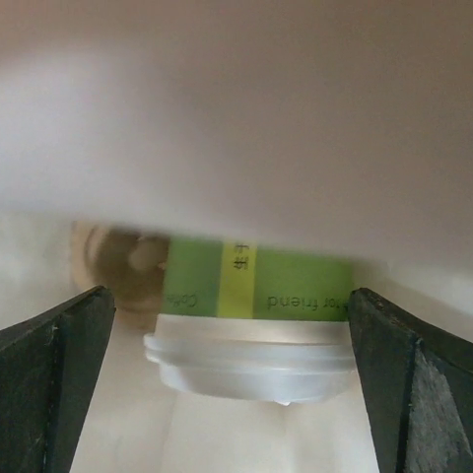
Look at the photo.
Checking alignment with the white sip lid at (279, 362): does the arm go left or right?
Right
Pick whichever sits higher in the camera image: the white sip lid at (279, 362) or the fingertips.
The fingertips
